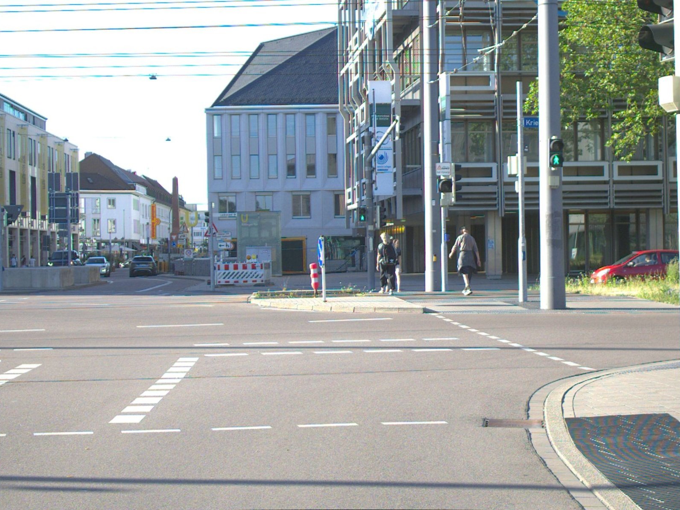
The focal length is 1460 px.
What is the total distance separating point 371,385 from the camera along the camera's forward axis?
15.2 meters

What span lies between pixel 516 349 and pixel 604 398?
20.3ft

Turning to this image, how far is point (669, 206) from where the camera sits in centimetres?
6613

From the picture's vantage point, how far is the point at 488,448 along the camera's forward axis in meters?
10.7

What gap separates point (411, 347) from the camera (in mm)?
20296

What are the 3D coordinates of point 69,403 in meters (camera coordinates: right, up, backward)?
(-2.54, -1.38, -13.67)

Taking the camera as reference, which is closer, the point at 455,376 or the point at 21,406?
the point at 21,406

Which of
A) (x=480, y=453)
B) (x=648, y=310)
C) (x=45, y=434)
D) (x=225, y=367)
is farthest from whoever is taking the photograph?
(x=648, y=310)

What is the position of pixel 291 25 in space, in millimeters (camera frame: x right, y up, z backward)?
(-1180, 5564, -35581)

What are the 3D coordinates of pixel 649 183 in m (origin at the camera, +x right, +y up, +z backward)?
(13.79, 3.16, -64.71)

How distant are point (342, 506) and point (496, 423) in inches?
153

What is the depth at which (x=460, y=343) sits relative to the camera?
21.0 metres

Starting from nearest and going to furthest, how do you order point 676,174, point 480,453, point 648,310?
point 480,453 → point 648,310 → point 676,174

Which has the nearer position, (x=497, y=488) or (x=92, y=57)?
(x=497, y=488)

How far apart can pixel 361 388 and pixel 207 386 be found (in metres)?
1.62

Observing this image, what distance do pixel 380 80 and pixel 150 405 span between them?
6280cm

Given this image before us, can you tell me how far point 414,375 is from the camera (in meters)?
16.5

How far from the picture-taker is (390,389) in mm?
14597

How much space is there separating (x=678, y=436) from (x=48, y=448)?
15.6ft

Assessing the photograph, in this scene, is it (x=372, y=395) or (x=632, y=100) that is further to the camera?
(x=632, y=100)

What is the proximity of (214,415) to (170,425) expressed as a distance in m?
0.88

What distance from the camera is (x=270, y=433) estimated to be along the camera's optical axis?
11.4 meters

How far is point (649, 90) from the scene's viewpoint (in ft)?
198
